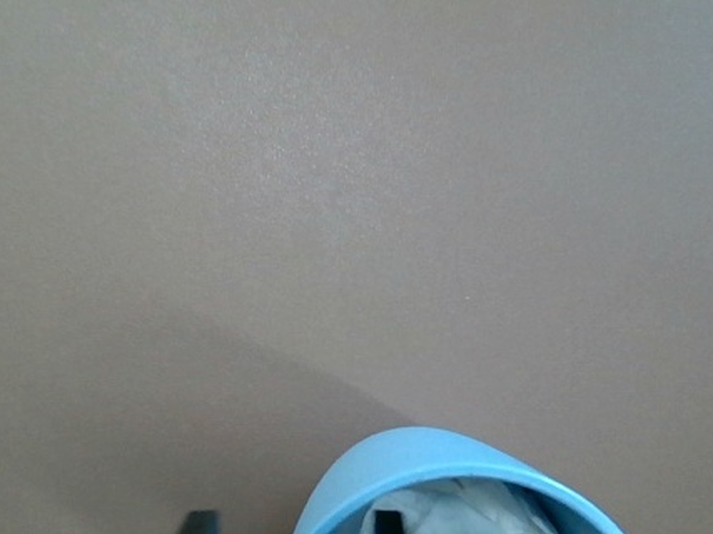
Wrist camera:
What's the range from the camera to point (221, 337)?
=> 222 mm.
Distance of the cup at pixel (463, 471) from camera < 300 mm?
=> Yes.
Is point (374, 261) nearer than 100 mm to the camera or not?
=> No.
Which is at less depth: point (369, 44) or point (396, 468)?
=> Point (396, 468).
